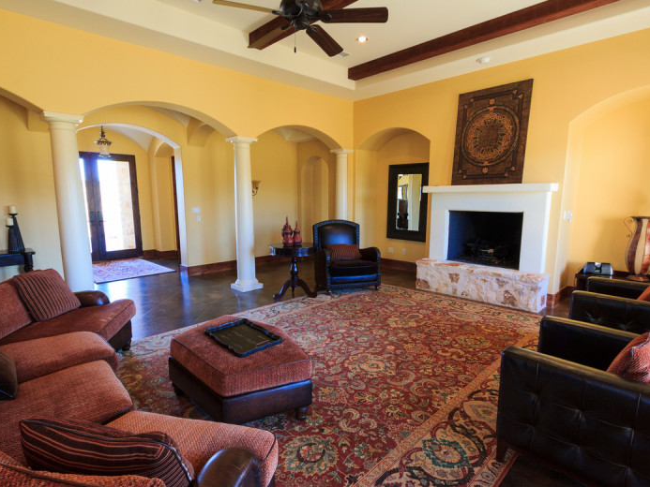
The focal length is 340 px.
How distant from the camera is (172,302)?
493 centimetres

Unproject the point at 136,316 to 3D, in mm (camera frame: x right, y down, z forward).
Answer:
(-2480, 954, 4355)

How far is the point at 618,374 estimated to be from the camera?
1682 mm

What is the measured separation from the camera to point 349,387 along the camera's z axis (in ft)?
9.09

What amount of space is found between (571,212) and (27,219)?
8.12 m

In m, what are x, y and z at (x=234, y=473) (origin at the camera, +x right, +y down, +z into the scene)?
(-0.33, 0.83, 1.21)

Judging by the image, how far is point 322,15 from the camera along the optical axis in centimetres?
306

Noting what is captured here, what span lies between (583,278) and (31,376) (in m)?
5.88

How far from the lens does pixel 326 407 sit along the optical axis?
2.50 metres

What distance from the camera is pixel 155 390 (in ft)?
8.72

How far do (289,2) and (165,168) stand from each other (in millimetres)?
6642

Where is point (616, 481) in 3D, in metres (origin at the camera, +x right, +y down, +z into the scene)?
(1.32, 1.08, 1.61)

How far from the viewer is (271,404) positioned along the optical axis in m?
2.20

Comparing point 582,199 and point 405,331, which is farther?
point 582,199

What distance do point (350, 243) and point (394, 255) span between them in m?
1.88

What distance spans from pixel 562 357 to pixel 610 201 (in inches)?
153

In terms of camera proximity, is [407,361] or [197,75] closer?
[407,361]

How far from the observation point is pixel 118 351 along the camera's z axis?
3.29 meters

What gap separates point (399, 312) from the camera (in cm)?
456

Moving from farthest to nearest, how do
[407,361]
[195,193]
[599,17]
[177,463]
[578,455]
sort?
[195,193] → [599,17] → [407,361] → [578,455] → [177,463]

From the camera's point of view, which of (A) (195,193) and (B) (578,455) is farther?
(A) (195,193)

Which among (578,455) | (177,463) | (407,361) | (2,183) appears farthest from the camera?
(2,183)

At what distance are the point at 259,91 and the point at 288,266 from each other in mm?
3831
